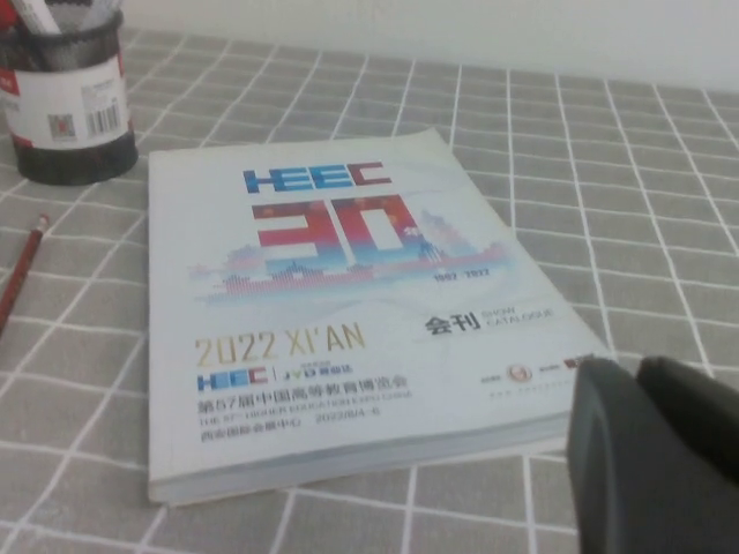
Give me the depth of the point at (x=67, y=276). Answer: 15.9 inches from the camera.
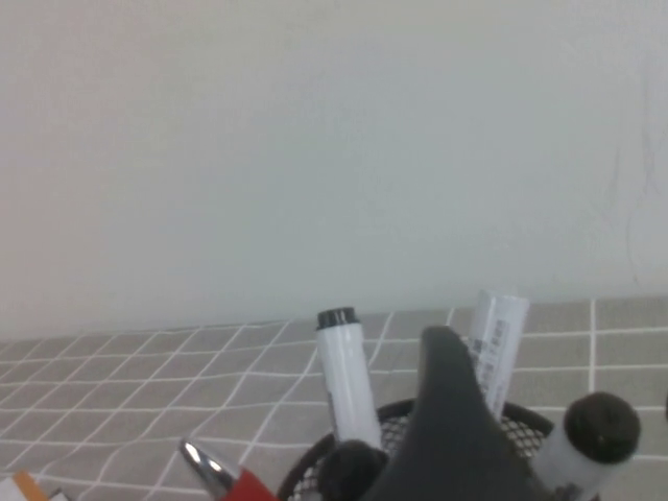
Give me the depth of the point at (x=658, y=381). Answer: 14.2 inches from the camera.
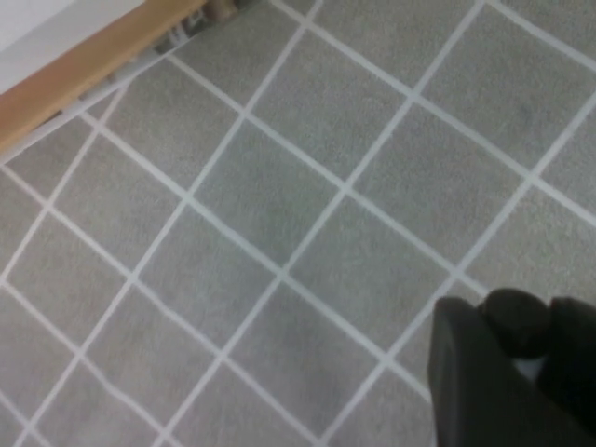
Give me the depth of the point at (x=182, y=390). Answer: 9.0 inches from the camera.
